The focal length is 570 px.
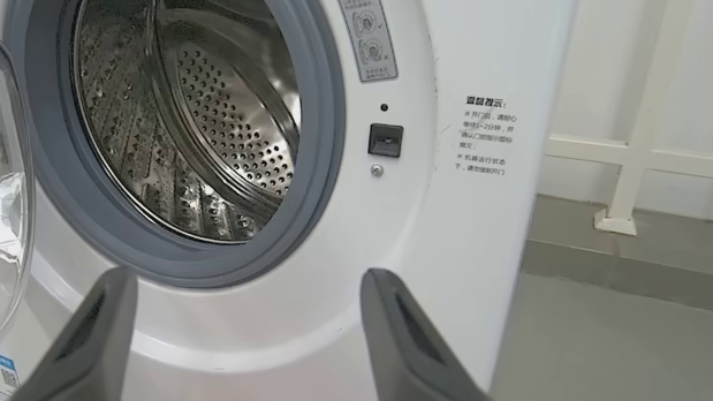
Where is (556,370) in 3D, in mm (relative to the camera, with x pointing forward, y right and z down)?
(945, 298, 260)

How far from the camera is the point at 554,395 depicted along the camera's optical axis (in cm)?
88.2

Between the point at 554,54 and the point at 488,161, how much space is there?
0.229 ft

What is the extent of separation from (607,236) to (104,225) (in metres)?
0.974

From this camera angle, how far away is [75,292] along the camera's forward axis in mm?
537

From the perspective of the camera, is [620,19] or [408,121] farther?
[620,19]

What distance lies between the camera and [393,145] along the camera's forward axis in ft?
1.297

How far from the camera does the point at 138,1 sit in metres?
0.676

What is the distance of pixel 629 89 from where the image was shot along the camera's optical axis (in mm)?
1179

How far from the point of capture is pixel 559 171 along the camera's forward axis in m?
1.246

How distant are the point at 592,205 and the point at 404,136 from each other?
0.984 meters

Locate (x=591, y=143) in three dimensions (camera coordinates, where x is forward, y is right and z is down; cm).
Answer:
(115.5, 42.5, -10.6)

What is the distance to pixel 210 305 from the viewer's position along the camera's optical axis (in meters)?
0.505

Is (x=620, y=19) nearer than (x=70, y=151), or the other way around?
(x=70, y=151)

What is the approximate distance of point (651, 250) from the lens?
121.5 cm

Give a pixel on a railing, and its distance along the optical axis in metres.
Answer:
[677, 12], 1.042 metres

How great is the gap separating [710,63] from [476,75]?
0.997 meters

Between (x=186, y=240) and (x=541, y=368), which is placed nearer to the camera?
(x=186, y=240)
